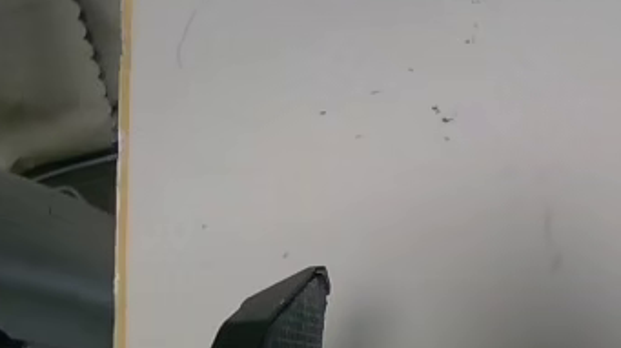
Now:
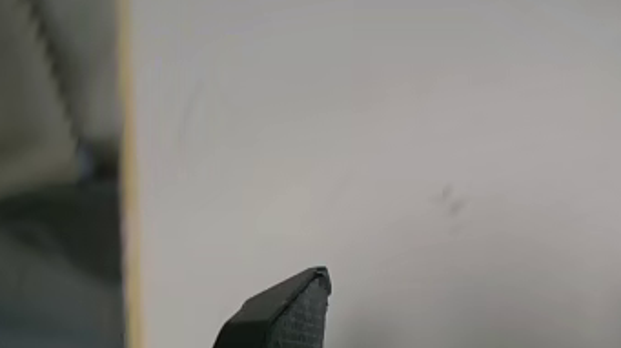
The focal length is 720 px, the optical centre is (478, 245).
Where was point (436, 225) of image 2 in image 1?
[425, 142]
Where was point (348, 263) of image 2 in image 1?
[336, 179]
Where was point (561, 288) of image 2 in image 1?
[550, 204]
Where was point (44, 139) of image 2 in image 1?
[79, 105]
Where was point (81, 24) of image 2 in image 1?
out of view
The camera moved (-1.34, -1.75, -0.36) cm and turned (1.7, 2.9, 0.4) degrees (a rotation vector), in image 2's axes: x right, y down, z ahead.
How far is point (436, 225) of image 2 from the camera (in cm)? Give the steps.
Same point in image 1: (425, 142)
Lens distortion: small
Corrected for the turn = (425, 142) rotated by (-1.7, -2.9, -0.4) degrees = (388, 164)
Parallax in y = 164 - 225 = -61 px
Pixels from centre = 164 - 245 = -81 px
Depth = (focal length × move down - pixels from centre × move ahead) / parallax = (720 × (-1.75) - (-81) × (-0.36)) / (-61) = (-1260 - 29.16) / (-61) = -1289.16 / (-61) = 21.1 cm
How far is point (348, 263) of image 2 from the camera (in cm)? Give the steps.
Same point in image 1: (336, 179)
Lens distortion: small
Corrected for the turn = (336, 179) rotated by (-1.7, -2.9, -0.4) degrees = (298, 201)
Parallax in y = 201 - 263 = -62 px
Pixels from centre = 201 - 245 = -44 px
Depth = (focal length × move down - pixels from centre × move ahead) / parallax = (720 × (-1.75) - (-44) × (-0.36)) / (-62) = (-1260 - 15.84) / (-62) = -1275.84 / (-62) = 20.6 cm
